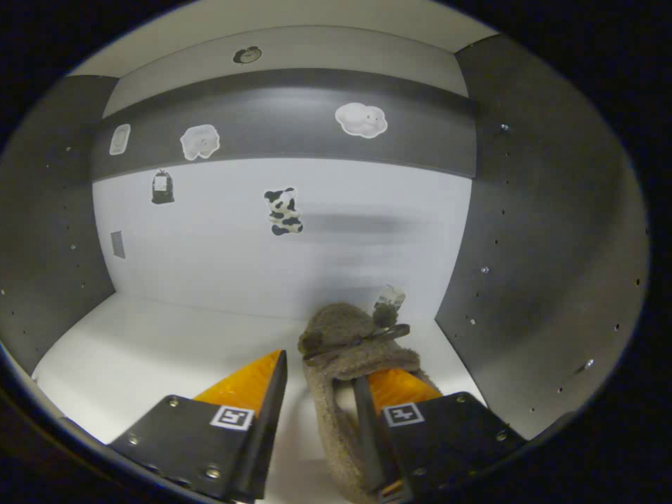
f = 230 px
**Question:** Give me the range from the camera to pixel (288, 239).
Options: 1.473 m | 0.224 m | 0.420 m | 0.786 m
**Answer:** 0.224 m

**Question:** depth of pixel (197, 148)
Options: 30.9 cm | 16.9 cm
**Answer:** 16.9 cm

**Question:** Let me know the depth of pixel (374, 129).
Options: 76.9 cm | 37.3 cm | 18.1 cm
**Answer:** 18.1 cm

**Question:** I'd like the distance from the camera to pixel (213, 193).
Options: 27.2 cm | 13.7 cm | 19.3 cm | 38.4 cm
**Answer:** 19.3 cm

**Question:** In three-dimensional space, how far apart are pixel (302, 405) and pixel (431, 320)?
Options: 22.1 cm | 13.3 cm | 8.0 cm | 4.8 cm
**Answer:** 22.1 cm

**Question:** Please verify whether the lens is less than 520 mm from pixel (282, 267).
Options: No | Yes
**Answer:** Yes

